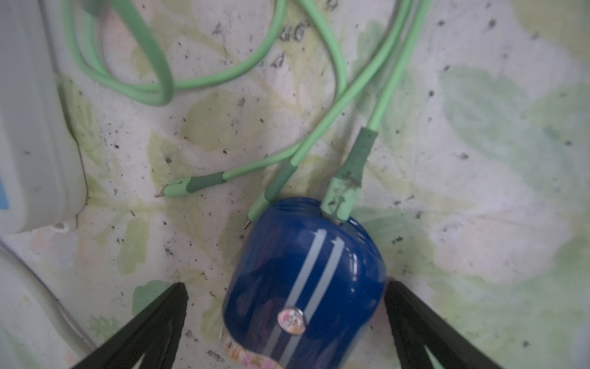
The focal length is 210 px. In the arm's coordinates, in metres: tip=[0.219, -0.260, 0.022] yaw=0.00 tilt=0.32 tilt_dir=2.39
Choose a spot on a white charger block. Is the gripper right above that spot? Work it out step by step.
White charger block: at (50, 171)
Where the gripper would land: (289, 295)
Gap right in the picture: about -0.127 m
Gap up in the picture: about 0.049 m
Picture right, in the arm's axes = (cos(yaw), sin(yaw)) = (cos(0.00), sin(0.00)) = (1.000, 0.000)
Picture up, in the arm's axes = (-sin(yaw), cos(yaw)) = (0.000, 1.000)
Move = gap right * picture right + gap up * picture up = -0.127 * (1.000, 0.000) + 0.049 * (0.000, 1.000) = (-0.127, 0.049) m
Target = tip + move = (0.219, -0.260) + (-0.127, 0.049) = (0.092, -0.211) m
Distance to move = sqrt((-0.127)^2 + 0.049^2) = 0.136 m
Lined up (within 0.02 m)? 0.136 >= 0.02, so no
